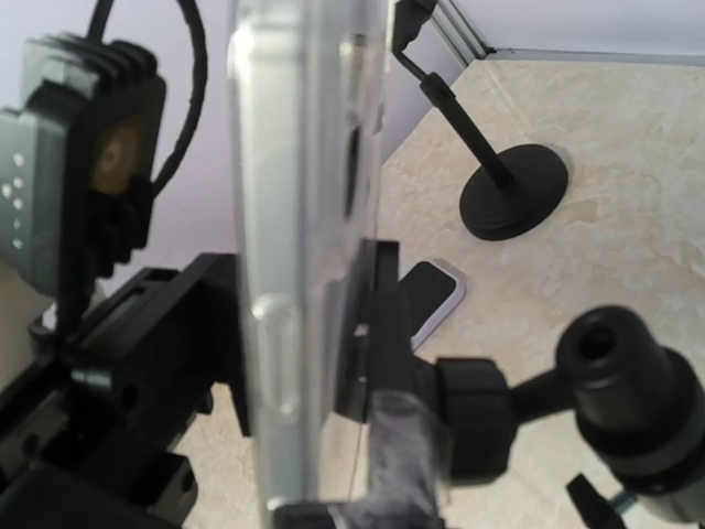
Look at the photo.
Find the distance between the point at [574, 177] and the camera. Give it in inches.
19.5 inches
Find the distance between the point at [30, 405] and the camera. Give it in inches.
5.0 inches
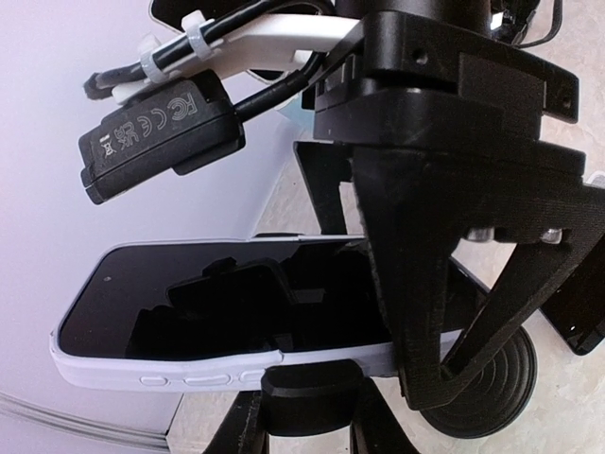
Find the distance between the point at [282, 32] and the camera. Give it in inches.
3.1 inches
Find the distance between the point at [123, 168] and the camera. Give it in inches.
3.4 inches
